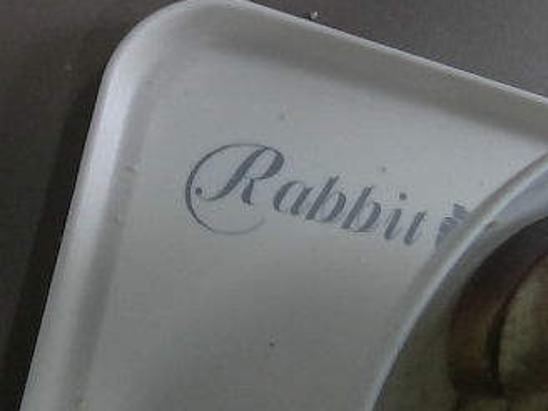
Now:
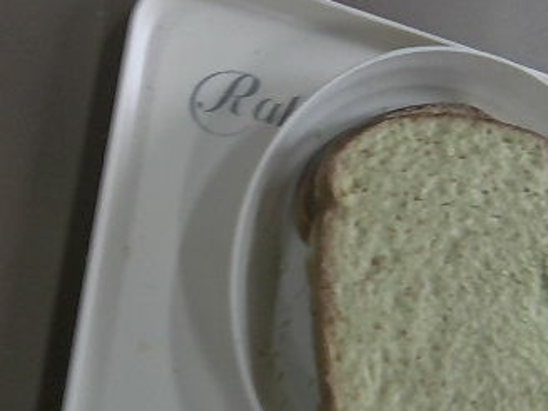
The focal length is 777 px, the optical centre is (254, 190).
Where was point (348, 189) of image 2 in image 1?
moved
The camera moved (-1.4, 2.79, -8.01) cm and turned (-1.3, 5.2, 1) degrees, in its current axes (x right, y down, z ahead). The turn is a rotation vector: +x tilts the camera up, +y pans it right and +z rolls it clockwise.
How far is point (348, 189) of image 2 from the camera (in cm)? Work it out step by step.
Same point in image 1: it moved, so can't triangulate
Depth by eye ≈ 27.3 cm
